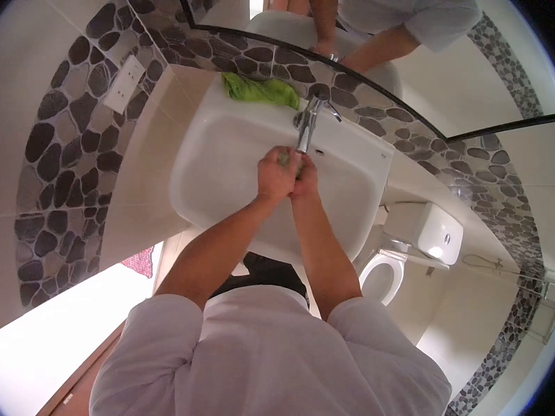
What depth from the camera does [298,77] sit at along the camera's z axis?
0.369 metres

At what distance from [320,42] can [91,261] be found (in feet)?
2.698

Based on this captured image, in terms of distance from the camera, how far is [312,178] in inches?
18.34

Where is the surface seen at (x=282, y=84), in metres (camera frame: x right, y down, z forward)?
(0.015, -0.261, 0.397)

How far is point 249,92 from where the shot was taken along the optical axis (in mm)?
416

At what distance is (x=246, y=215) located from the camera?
1.336 ft

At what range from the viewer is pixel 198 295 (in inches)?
12.42

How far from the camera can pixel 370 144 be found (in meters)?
0.487

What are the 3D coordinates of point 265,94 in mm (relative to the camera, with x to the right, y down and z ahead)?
(-22, -248, 416)

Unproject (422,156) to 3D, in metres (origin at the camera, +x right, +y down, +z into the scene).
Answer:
(0.388, -0.136, 0.459)

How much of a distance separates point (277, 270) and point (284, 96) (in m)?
0.685

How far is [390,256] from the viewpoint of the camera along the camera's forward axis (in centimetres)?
106.6

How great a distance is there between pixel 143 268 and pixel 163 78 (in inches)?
48.67

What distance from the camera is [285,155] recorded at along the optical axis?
417 mm

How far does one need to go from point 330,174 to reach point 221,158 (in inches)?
10.35

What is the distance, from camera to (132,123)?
39.9 cm

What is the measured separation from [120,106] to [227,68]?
0.246m

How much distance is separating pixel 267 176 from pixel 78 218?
423 millimetres
